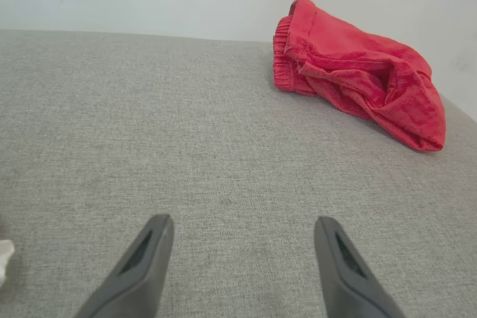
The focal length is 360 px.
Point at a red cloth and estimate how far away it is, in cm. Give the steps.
Position in the image: (345, 65)
Opposite edges: (274, 35), (443, 111)
Apparent size = √((443 − 274)² + (111 − 35)²) = 185 px
Actual size ≈ 14.8 cm
Distance = focal length × actual size / apparent size = 360 × 14.8 / 185 = 28.8 cm
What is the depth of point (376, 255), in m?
0.192
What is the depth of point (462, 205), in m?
0.235
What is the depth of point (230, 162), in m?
0.224
